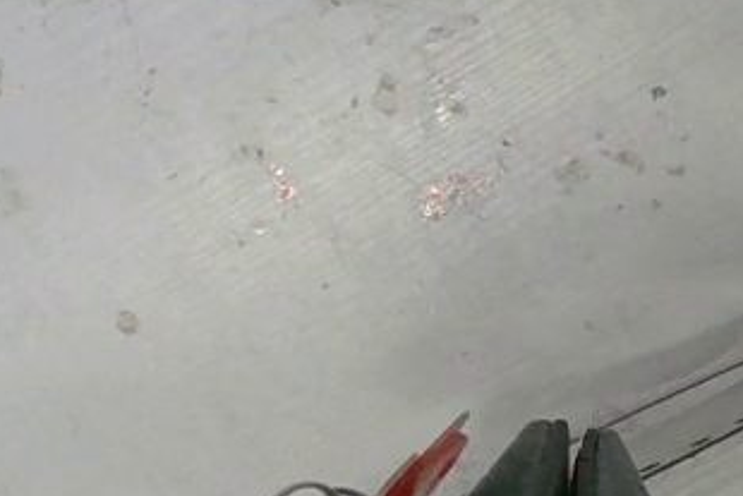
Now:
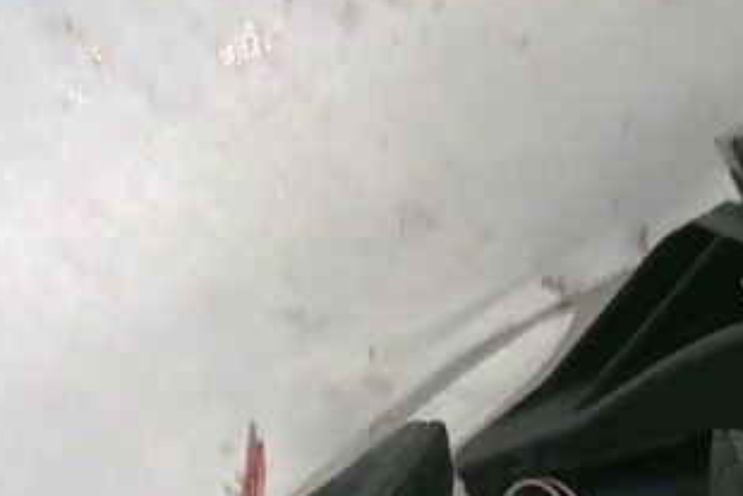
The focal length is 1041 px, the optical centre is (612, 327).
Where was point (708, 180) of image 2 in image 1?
out of view
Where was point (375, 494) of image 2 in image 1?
on the gripper
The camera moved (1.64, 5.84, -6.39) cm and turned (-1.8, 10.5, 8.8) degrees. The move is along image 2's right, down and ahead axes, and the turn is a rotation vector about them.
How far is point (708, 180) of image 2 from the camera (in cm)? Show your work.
Same point in image 1: out of view, so can't triangulate
Estimated depth ≈ 38.6 cm
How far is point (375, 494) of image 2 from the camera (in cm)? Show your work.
Same point in image 1: it moves with the camera, so can't triangulate
Estimated depth ≈ 11.1 cm
